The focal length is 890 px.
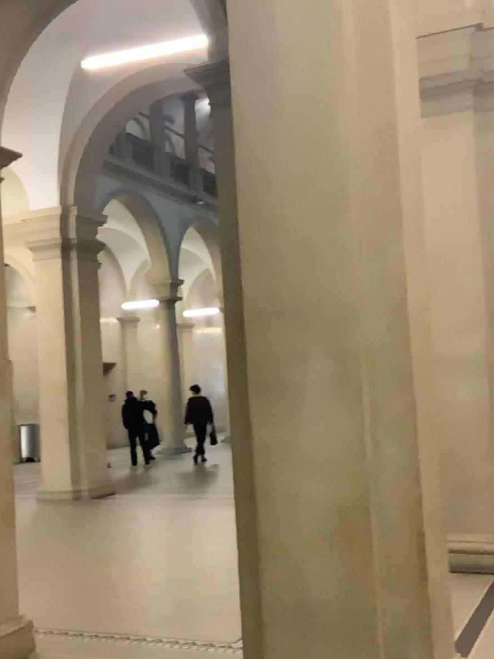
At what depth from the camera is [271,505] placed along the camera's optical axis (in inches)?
157

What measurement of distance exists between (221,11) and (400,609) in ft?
9.54

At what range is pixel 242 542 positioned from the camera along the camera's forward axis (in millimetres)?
4001

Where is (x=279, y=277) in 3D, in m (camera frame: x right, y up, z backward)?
(0.15, 0.24, -4.03)

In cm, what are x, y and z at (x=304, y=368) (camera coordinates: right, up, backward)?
(26, -17, -396)

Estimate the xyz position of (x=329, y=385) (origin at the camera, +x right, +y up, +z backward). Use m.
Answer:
(0.36, -0.24, -3.89)

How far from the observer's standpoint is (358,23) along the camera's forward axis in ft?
13.5

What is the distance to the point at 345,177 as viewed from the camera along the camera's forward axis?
394 cm

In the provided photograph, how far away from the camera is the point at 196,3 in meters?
4.41

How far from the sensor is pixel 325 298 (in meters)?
3.92

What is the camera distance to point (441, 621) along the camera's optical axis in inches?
157

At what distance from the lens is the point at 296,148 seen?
401 centimetres

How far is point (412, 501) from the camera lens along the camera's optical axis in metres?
3.97
